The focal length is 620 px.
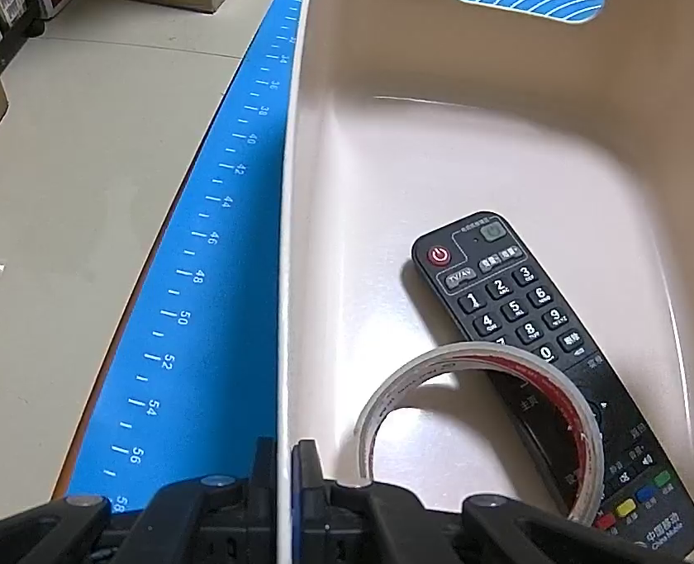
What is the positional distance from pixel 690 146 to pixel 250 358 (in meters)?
0.239

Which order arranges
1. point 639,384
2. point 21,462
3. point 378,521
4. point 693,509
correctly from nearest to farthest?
point 378,521 → point 693,509 → point 639,384 → point 21,462

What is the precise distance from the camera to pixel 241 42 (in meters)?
0.983

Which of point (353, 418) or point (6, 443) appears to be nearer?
point (353, 418)

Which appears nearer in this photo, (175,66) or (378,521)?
(378,521)

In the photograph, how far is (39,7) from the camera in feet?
3.013

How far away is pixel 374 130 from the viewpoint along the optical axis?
0.301 meters

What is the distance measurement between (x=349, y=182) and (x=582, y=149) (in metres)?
0.135

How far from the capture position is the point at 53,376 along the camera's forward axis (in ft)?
2.221

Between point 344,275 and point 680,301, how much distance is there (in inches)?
6.57

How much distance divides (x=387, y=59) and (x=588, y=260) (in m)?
0.139

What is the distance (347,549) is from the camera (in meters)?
0.098

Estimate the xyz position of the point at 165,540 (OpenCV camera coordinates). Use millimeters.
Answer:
(-24, 35, 76)

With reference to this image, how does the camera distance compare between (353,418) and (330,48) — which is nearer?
(353,418)

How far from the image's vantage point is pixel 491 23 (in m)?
0.281

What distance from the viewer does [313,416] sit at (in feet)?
0.729

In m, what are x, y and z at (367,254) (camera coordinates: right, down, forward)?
(0.009, -0.012, 0.266)

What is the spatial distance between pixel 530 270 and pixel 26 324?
66.1cm

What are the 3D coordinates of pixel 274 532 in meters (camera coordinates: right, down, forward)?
(-0.012, 0.042, 0.097)

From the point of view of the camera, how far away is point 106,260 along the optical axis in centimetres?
75.9

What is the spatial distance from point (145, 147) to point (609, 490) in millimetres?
808

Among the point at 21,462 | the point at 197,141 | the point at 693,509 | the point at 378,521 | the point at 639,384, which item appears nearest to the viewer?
the point at 378,521

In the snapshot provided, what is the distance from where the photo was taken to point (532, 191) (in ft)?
0.974
